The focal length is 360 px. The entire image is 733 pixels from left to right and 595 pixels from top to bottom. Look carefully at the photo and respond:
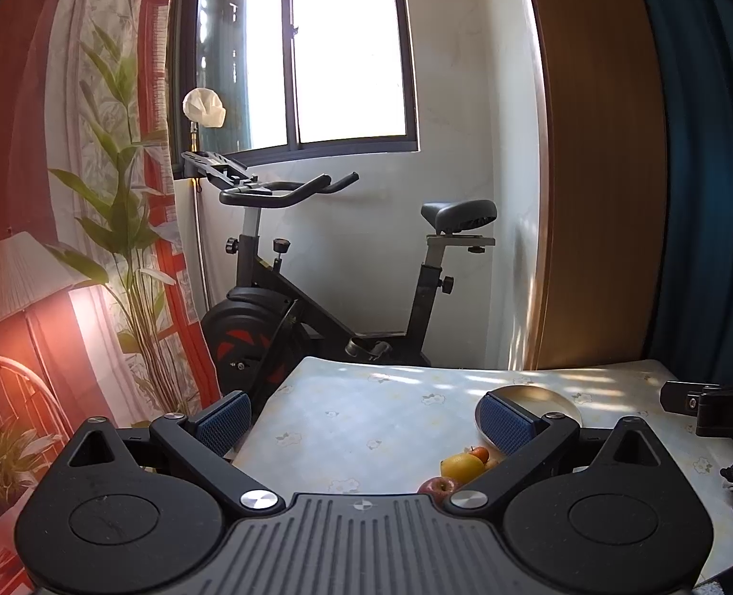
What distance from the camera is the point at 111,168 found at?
0.56 m

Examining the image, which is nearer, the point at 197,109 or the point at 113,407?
the point at 113,407

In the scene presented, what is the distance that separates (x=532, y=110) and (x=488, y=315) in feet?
2.77

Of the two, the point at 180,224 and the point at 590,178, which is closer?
the point at 590,178

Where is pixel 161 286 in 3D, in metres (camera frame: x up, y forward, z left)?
(0.030, 0.746, 0.485)

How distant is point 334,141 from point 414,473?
1.25m

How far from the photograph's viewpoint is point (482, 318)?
1.35 meters

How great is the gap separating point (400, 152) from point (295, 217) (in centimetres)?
46.2

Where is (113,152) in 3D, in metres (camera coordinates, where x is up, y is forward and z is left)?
(0.306, 0.554, 0.520)

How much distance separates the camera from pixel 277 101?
1305mm

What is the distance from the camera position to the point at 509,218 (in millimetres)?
992

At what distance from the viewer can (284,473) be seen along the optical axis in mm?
489

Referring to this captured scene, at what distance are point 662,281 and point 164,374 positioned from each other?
1204mm

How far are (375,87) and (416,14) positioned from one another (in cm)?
35.5

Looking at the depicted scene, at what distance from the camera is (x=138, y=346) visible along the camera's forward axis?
66.0 centimetres

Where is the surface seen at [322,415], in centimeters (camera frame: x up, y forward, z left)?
(-21.6, 62.5, 8.1)

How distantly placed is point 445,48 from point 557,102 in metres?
0.71

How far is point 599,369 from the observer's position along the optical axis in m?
0.68

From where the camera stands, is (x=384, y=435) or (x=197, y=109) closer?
(x=384, y=435)

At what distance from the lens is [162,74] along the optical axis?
2.149ft

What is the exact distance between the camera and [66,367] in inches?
17.96

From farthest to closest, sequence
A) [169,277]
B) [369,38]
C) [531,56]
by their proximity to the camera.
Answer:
[369,38], [169,277], [531,56]

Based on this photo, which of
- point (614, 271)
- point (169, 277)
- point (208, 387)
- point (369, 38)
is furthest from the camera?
point (369, 38)
